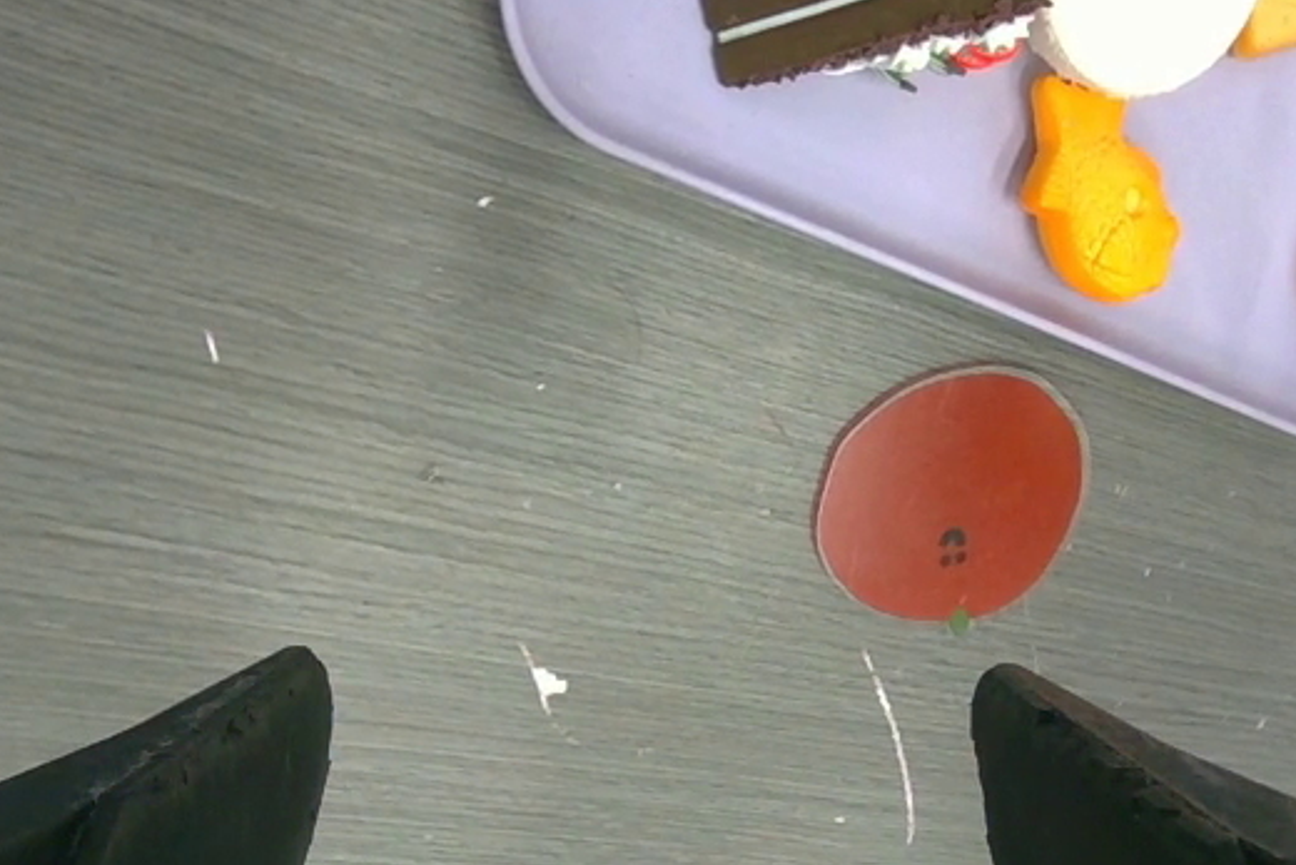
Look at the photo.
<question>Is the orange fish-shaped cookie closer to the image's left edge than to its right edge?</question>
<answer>No</answer>
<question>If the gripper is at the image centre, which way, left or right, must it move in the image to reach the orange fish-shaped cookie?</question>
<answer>Right</answer>
